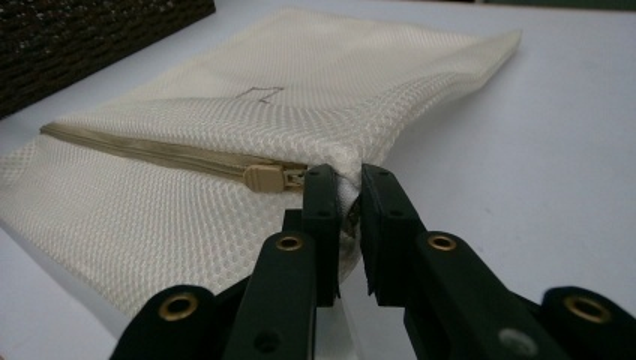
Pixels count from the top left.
(1) Which of the point at column 212, row 66 and the point at column 384, row 264 is at the greater distance from the camera?
Solution: point at column 212, row 66
(2) Is the point at column 60, row 99 further away from the camera than the point at column 32, row 338? (Y/N)
Solution: Y.
(3) distance camera the point at column 387, row 33
Give it in millimeters. Leave out the unit.
Solution: 338
(4) Tell me the distance from the camera to the point at column 558, row 47. Give it in millimeters. Leave out the unit.
Solution: 299
(5) What's the camera depth reading for the point at column 432, row 50, in millimeters? Leave out the unit.
Solution: 309
(6) How far is the point at column 558, row 47 from the point at column 432, row 50, in millimeters? Leave out the unit.
Solution: 114
